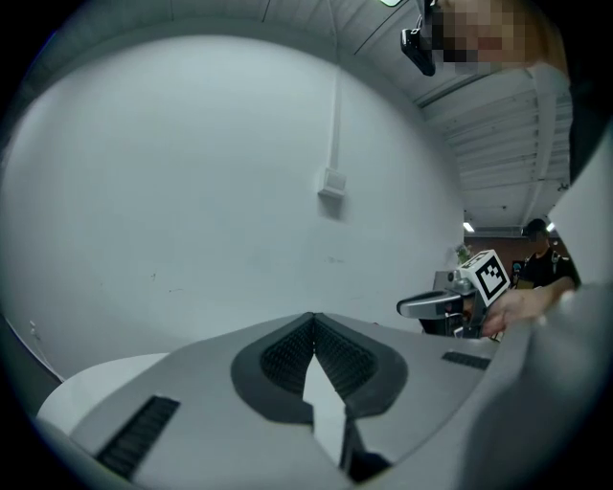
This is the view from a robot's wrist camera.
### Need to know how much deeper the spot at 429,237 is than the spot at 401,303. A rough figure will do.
0.60 metres

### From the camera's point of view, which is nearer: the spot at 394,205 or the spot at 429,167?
The spot at 394,205

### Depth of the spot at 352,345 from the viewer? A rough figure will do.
0.06 metres

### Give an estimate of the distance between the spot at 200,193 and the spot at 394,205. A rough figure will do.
0.79 metres

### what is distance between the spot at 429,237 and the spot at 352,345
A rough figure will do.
1.09 metres

